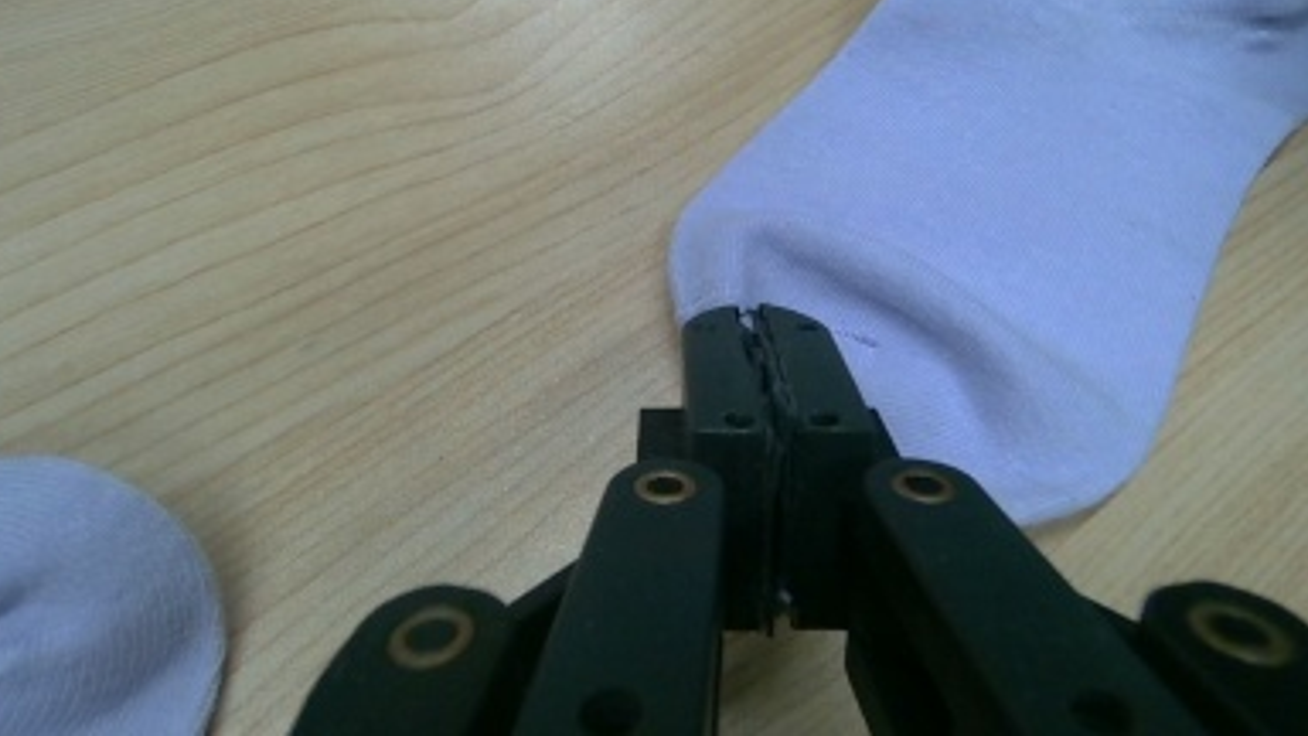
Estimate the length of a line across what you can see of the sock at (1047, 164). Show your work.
True span: about 7.8 cm
Edge pixels: (839, 56), (1216, 253)
Apparent span = sqrt((1216 - 839)^2 + (253 - 56)^2) = 425 px
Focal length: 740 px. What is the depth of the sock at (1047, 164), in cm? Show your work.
Distance from the camera = focal length * true span / apparent span = 740 * 7.8 / 425 = 13.6 cm
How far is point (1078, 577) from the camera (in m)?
0.101
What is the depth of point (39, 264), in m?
0.122
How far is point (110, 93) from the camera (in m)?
0.142
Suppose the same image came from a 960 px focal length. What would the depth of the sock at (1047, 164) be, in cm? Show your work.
Distance from the camera = focal length * true span / apparent span = 960 * 7.8 / 425 = 17.6 cm
